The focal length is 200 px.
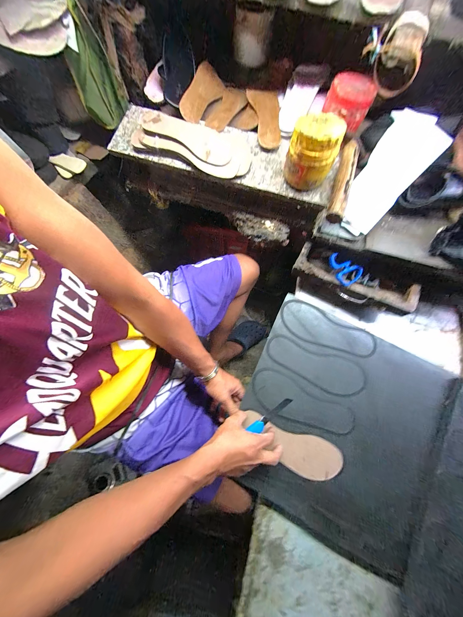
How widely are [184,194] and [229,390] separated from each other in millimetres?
533

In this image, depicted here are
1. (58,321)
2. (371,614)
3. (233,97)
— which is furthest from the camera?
(233,97)

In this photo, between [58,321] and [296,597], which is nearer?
[58,321]

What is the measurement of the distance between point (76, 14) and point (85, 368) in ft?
2.360

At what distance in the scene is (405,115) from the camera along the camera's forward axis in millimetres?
438

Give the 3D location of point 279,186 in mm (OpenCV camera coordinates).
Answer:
(111, -284, 467)

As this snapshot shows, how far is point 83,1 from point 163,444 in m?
0.916

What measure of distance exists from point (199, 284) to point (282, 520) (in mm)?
590

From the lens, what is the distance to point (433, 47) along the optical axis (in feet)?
1.239

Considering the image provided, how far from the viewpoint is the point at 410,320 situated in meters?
0.560

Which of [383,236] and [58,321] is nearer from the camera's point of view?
[58,321]

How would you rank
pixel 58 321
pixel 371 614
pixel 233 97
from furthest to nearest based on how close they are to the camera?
pixel 233 97, pixel 371 614, pixel 58 321

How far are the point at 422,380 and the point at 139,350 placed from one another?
25.96 inches

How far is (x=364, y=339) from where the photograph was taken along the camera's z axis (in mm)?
518

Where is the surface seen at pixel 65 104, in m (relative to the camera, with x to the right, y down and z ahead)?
(-0.501, -0.616, 0.608)

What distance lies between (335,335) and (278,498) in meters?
0.390

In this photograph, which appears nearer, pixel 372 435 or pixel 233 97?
pixel 372 435

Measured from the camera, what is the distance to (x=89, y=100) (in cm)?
53.0

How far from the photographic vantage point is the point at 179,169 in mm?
501

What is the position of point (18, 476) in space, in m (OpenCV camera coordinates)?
(-0.215, 0.170, 0.203)

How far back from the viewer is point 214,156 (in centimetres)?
46.6

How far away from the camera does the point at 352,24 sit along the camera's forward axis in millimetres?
381

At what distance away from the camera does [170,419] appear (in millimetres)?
472
